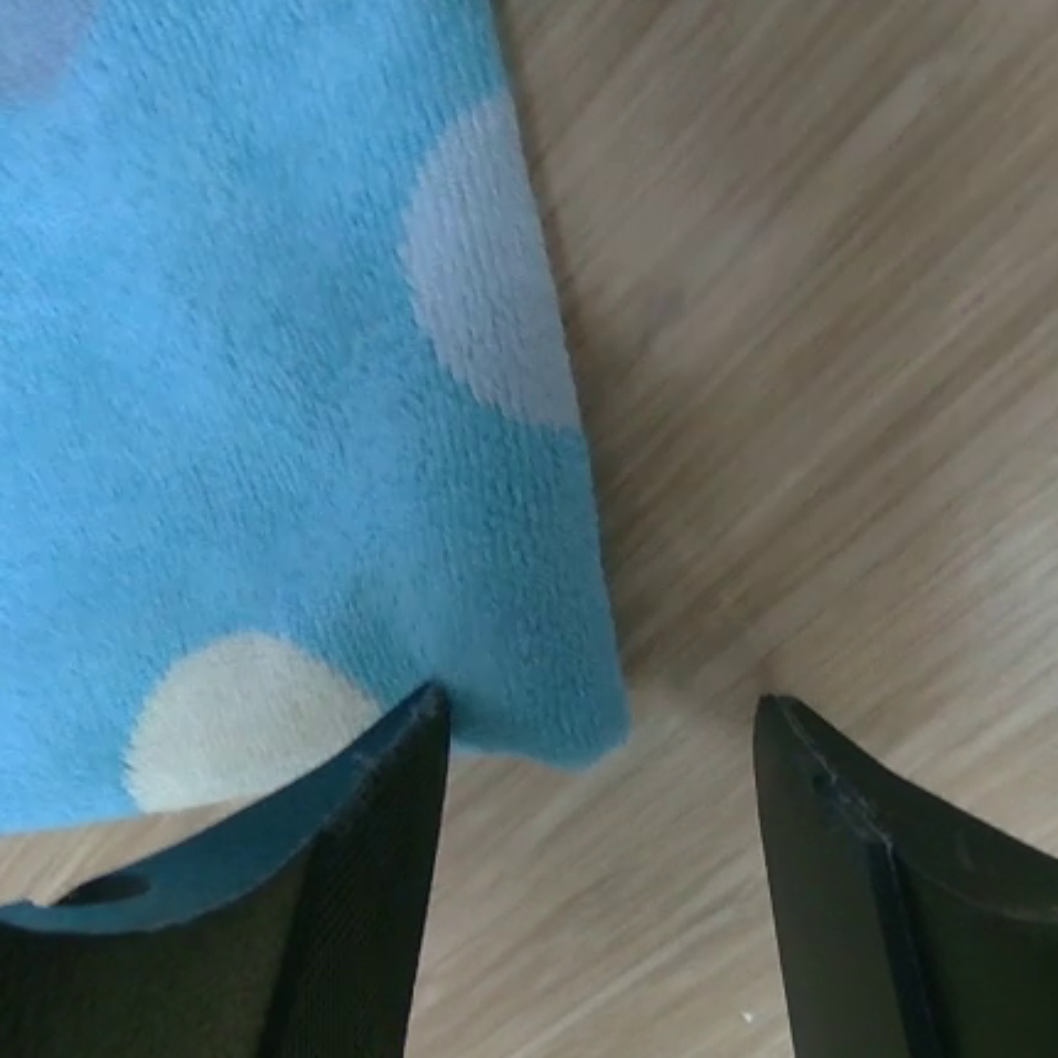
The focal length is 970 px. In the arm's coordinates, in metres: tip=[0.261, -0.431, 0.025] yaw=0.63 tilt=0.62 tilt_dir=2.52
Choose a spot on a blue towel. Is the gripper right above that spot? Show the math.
Blue towel: at (217, 449)
Going straight down, the gripper lands at: (612, 711)
Offset right in the picture ~ -0.059 m
Offset up in the picture ~ 0.040 m
Picture right, in the arm's axes = (cos(yaw), sin(yaw)) = (cos(0.63), sin(0.63)) = (0.808, 0.589)
Picture up, in the arm's axes = (-sin(yaw), cos(yaw)) = (-0.589, 0.808)
Move = offset right * picture right + offset up * picture up = -0.059 * (0.808, 0.589) + 0.040 * (-0.589, 0.808) = (-0.071, -0.002) m
Target = tip + move = (0.261, -0.431) + (-0.071, -0.002) = (0.190, -0.433) m
Length of the move = sqrt((-0.071)**2 + (-0.002)**2) = 0.071 m
Lined up (within 0.02 m)? 0.071 >= 0.02, so no
